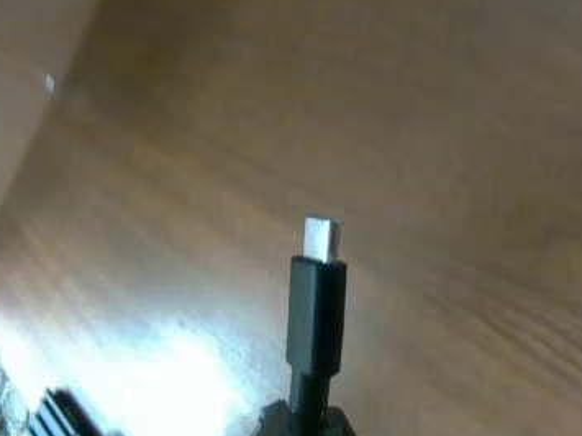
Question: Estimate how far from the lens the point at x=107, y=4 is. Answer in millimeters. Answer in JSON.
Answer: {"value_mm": 857}

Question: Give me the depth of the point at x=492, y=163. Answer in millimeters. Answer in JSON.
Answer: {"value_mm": 412}

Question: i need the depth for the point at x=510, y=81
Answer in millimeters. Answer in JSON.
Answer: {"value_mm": 422}

